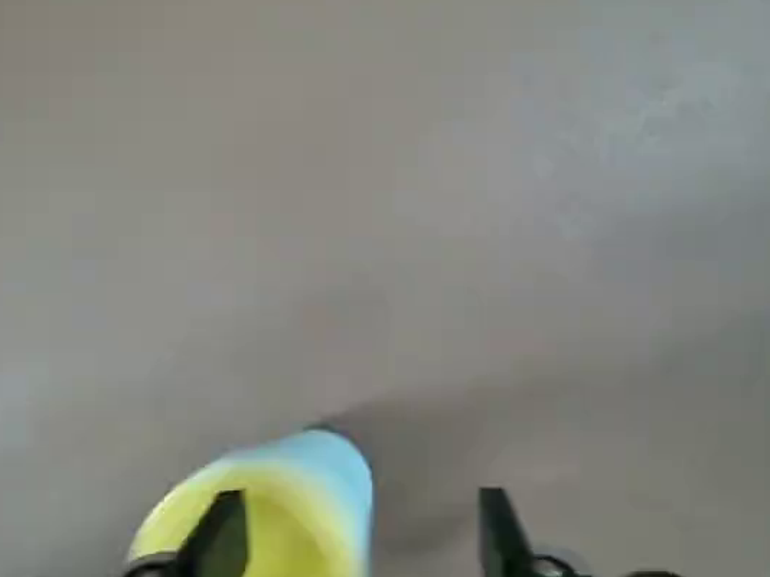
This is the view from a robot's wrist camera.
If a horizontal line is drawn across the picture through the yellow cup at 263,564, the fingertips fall above it.
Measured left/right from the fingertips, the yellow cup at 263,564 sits 3 centimeters to the left.
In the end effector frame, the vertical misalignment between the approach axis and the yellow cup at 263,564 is 3 centimeters down.
